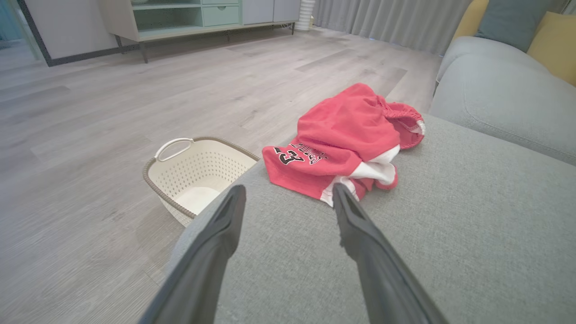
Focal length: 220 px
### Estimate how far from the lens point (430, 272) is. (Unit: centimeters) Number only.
17.2

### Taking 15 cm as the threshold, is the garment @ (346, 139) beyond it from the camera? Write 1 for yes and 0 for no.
1

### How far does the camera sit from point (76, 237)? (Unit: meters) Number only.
0.538

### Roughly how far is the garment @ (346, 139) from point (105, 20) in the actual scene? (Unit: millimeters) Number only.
2023

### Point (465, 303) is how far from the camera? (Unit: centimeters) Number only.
15.6

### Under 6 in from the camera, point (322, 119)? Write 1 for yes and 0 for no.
0

